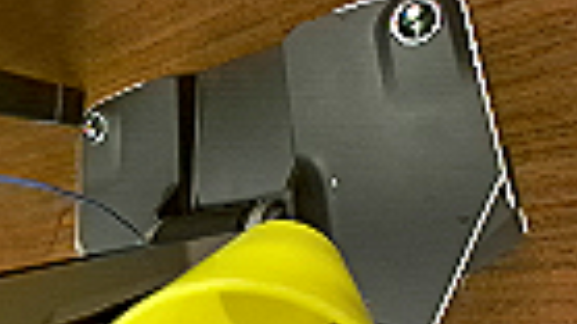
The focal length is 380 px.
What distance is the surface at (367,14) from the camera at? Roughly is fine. 0.47 meters
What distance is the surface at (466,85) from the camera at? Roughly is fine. 0.41 meters
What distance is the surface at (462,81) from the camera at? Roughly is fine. 0.41 meters
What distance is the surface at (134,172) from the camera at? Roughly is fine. 0.62 meters
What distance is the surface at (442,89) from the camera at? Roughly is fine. 0.42 meters
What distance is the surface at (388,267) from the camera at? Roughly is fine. 0.40 meters
